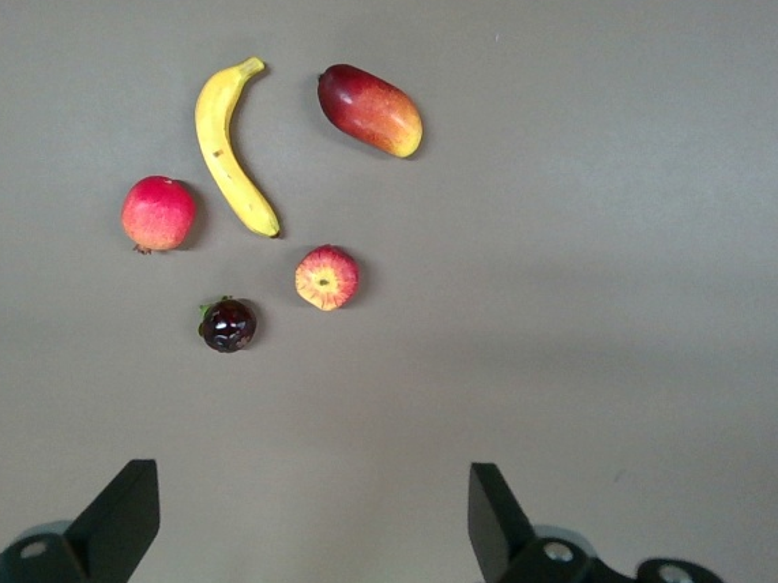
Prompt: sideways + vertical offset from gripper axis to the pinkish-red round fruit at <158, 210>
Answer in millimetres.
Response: You'd move 183 millimetres left and 111 millimetres up.

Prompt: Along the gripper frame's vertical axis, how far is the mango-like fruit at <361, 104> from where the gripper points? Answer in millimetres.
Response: It's 215 millimetres up.

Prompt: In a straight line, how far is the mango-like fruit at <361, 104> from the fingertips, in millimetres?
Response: 439 millimetres in a straight line.

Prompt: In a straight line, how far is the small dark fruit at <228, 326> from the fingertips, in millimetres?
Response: 431 millimetres in a straight line.

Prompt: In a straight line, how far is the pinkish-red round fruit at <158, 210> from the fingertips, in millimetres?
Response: 444 millimetres in a straight line.

